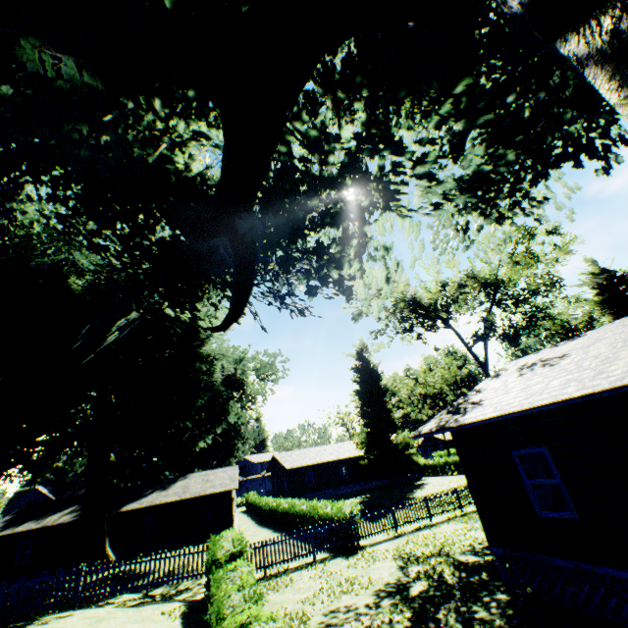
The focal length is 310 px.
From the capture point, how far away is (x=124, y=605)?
12555mm

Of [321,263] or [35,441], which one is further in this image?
[35,441]

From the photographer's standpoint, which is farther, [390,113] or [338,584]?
[338,584]

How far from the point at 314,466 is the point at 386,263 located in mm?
39195

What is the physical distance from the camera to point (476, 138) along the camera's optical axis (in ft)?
22.1

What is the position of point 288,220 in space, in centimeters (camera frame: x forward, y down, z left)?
(695, -207, 55)

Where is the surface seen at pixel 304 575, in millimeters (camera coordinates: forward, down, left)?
(13625, 11347, 404)

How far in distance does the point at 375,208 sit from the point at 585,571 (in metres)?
10.2

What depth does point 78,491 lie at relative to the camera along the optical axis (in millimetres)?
78438

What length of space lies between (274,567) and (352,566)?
4.42m

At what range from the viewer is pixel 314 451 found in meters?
45.8

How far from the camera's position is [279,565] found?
15805mm

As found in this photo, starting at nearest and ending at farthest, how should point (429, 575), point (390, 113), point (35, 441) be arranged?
point (390, 113) < point (429, 575) < point (35, 441)

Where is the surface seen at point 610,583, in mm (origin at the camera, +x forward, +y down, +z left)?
(6887, 5908, -6510)

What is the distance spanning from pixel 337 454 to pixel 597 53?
47162mm

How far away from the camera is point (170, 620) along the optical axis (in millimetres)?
10172

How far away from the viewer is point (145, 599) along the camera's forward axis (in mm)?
13156

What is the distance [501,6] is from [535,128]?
393 inches

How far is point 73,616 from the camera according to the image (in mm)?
10531

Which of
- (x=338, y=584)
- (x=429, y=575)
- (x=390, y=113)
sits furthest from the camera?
(x=338, y=584)

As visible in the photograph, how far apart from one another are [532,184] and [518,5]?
16.8 ft

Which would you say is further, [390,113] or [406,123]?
[390,113]

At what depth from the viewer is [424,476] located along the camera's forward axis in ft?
153
